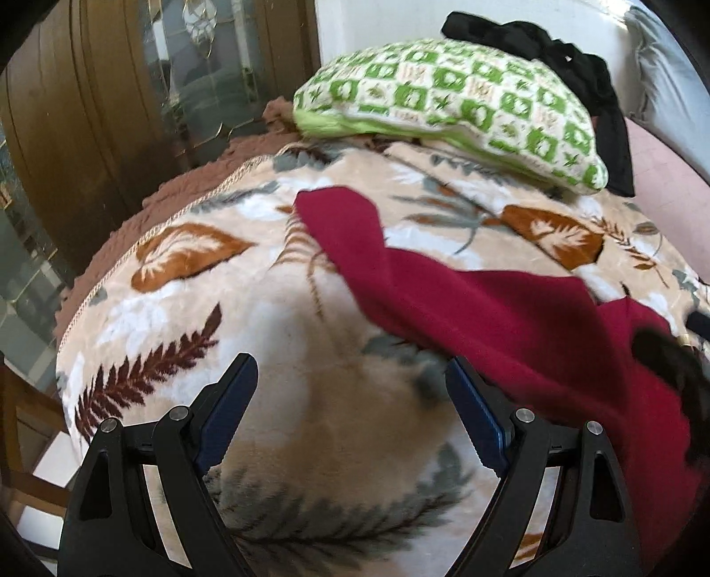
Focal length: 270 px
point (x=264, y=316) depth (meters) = 0.16
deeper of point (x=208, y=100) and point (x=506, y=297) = point (x=208, y=100)
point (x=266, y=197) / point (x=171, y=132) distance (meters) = 0.53
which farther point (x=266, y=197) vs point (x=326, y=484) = point (x=266, y=197)
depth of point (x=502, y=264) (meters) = 0.24
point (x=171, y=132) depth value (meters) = 0.53
